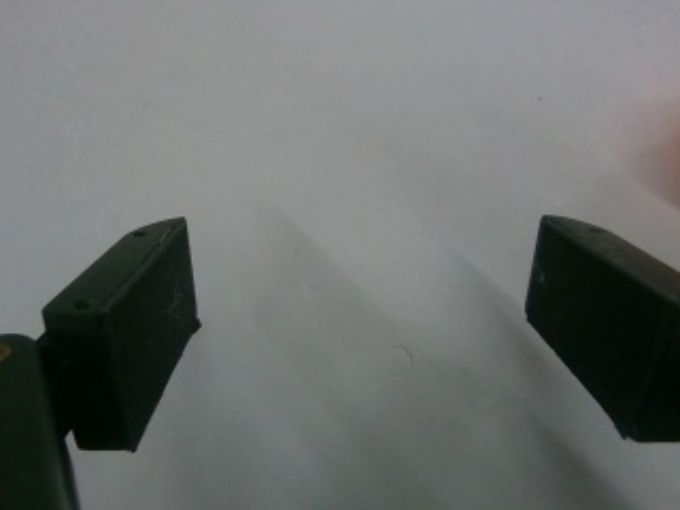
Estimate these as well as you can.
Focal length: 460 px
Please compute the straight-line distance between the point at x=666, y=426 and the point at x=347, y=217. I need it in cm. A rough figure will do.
9
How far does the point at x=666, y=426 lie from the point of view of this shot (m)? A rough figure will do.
0.07
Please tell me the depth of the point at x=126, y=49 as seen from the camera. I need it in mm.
175
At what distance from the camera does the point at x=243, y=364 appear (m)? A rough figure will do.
0.12
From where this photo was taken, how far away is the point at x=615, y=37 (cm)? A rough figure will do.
15
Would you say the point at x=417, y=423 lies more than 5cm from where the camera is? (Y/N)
Y
